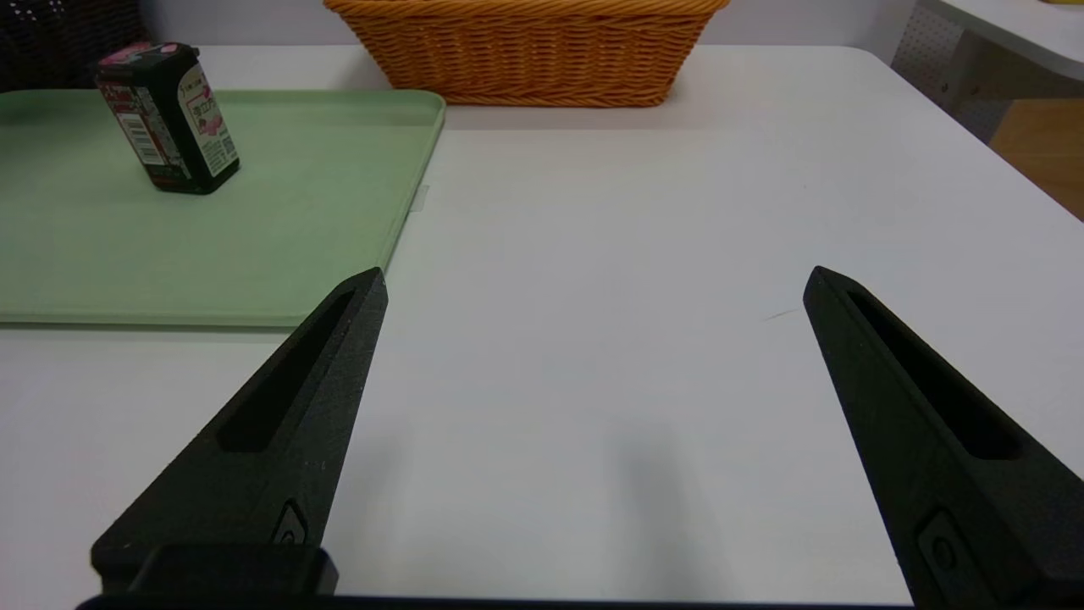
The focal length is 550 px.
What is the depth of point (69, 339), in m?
0.26
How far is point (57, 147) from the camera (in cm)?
40.0
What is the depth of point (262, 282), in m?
0.29
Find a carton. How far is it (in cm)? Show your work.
Pixel: (168, 119)
Edges: (127, 138), (215, 99)
Size in pixels = sqrt((215 - 127)^2 + (138 - 99)^2) = 96 px
True size: about 5.5 cm
Depth = focal length * true size / size in pixels = 550 * 5.5 / 96 = 31.5 cm
